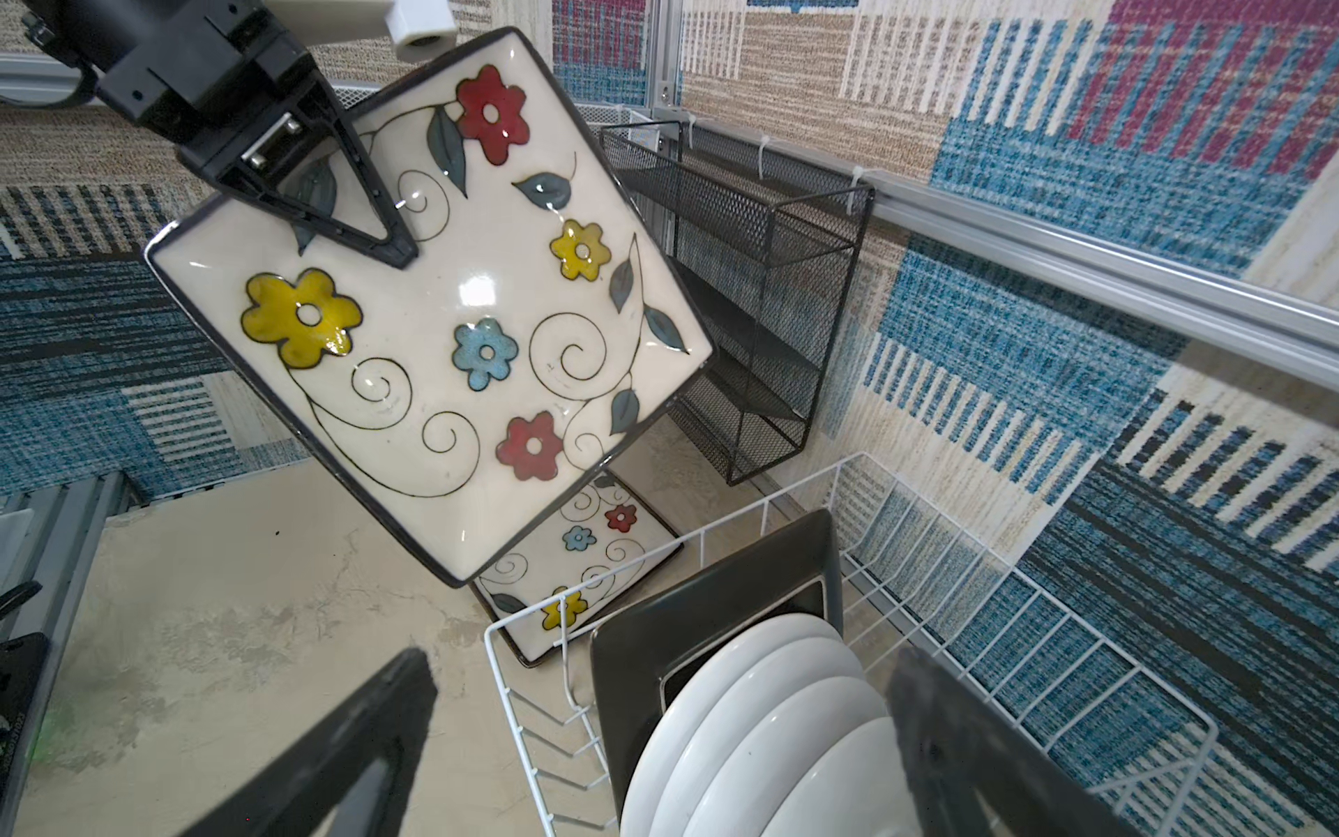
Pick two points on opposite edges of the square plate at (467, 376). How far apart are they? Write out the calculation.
True size ≈ 21.3 cm
Edges: (288, 424), (621, 191)
Size in the image = √((621 − 288)² + (424 − 191)²) = 406 px
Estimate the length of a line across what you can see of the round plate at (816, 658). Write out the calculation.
True size ≈ 14.1 cm
Edges: (659, 801), (839, 642)
Size in the image = √((839 − 659)² + (801 − 642)²) = 240 px
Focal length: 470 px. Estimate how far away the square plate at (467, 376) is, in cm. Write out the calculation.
Distance from the camera = focal length × true size / size in the image = 470 × 21.3 / 406 = 24.7 cm
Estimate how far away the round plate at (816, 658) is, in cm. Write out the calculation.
Distance from the camera = focal length × true size / size in the image = 470 × 14.1 / 240 = 27.6 cm
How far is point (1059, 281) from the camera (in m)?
0.322
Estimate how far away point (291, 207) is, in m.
0.218
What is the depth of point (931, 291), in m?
0.453
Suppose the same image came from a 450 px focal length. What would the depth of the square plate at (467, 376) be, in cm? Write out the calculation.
Distance from the camera = focal length × true size / size in the image = 450 × 21.3 / 406 = 23.6 cm
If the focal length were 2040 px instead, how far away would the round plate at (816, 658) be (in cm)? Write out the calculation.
Distance from the camera = focal length × true size / size in the image = 2040 × 14.1 / 240 = 119.8 cm
